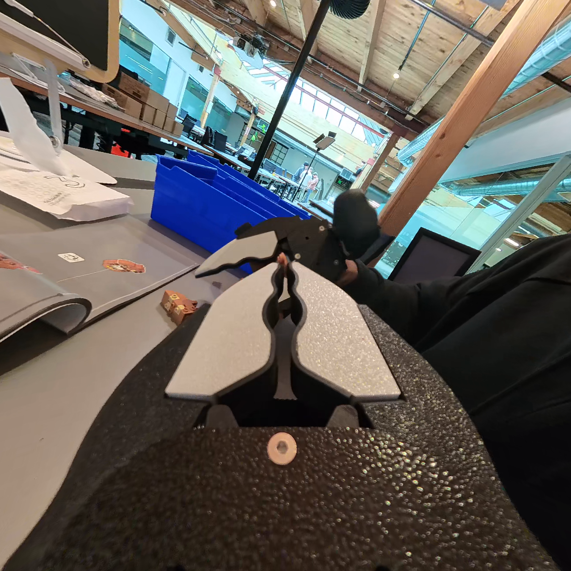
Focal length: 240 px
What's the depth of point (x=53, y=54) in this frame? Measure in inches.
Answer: 14 in or so.
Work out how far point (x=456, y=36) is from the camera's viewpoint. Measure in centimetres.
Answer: That's 311 cm.
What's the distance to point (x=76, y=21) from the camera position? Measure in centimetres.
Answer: Close to 38 cm.
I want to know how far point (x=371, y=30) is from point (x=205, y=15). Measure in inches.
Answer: 150 in
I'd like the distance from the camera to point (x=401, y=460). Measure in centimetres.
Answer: Around 5 cm.
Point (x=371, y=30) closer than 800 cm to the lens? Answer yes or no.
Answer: yes
